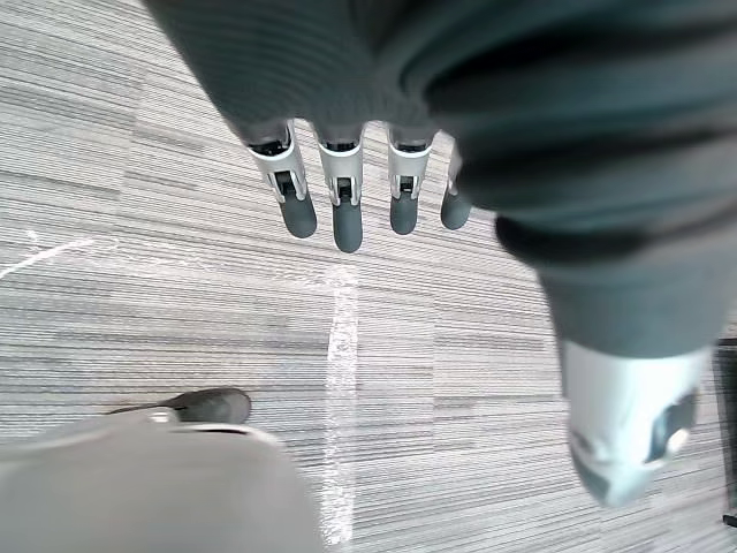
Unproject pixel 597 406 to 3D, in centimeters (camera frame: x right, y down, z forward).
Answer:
(4.7, 2.6, 7.6)

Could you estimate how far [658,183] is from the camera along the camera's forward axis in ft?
0.152

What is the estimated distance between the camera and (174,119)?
533mm

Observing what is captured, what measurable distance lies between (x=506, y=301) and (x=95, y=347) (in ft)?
2.476

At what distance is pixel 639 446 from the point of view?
7.7 centimetres

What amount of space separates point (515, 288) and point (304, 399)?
0.545 metres

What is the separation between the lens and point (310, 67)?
0.209ft

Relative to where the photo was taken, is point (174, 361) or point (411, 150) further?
point (174, 361)

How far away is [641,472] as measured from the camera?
8.2 cm

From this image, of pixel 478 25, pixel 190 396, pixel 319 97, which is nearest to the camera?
pixel 478 25

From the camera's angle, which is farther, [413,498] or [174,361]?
[413,498]

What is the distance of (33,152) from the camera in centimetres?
45.5

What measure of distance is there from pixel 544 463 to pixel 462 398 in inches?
11.25

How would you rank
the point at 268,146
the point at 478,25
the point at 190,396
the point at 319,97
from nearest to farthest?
the point at 478,25 → the point at 319,97 → the point at 268,146 → the point at 190,396

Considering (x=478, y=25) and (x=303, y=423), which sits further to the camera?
(x=303, y=423)

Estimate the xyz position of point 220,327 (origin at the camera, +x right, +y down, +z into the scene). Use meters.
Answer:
(-0.238, 0.063, 0.525)

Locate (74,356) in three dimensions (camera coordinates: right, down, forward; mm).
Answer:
(-393, 91, 449)

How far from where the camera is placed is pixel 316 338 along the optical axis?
589mm

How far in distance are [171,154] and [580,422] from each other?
615mm

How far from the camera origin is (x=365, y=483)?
602 millimetres

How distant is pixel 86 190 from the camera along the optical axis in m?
0.476

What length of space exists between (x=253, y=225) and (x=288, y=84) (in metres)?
0.532

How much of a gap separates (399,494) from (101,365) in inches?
20.18
